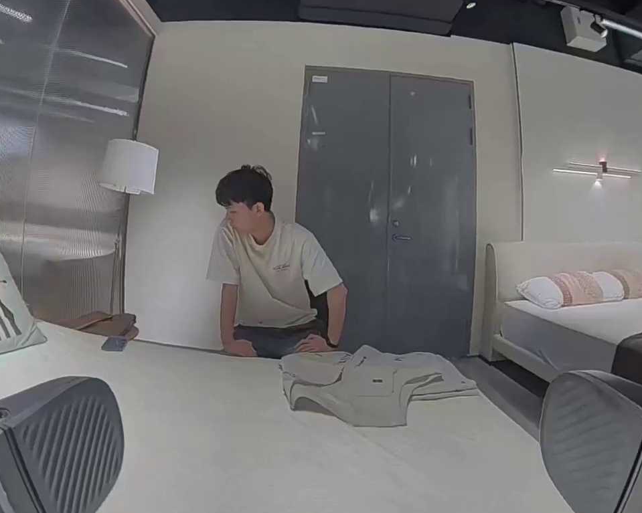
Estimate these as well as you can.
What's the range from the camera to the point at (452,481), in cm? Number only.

60.7

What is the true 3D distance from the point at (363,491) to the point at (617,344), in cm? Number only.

151.7

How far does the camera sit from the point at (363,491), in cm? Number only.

59.5

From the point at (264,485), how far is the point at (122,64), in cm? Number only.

294.8

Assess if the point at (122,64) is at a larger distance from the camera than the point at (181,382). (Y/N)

Y

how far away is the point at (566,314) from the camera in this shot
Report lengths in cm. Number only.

206.3

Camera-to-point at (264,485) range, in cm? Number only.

60.2

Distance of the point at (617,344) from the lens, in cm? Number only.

139.9

